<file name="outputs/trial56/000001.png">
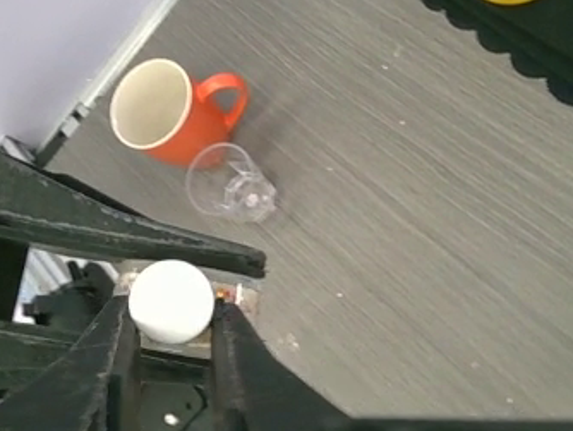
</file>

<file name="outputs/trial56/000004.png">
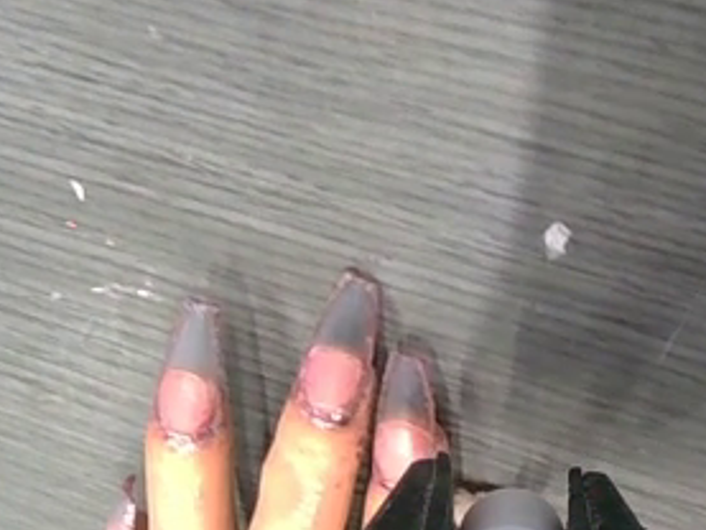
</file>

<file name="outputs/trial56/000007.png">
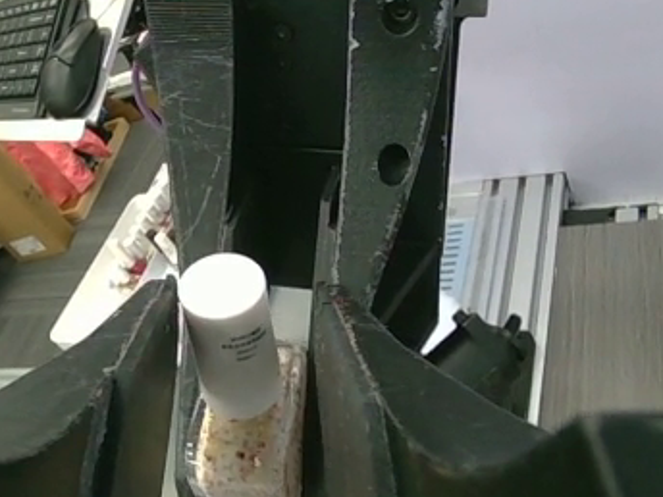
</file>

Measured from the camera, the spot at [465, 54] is 76.2 cm away.
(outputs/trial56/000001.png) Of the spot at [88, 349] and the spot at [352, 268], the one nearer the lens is the spot at [88, 349].
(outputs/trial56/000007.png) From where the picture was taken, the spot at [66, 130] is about 68.2 cm away.
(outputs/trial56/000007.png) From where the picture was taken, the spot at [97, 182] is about 288.2 cm away.
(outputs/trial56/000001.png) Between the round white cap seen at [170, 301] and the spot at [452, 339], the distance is 44.9 cm.
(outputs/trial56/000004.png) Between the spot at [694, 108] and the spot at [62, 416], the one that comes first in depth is the spot at [694, 108].
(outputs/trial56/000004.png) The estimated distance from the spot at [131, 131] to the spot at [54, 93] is 1.3 cm.
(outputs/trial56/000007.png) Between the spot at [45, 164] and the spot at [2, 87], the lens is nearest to the spot at [2, 87].
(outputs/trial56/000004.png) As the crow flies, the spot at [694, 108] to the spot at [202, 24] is 6.6 cm.
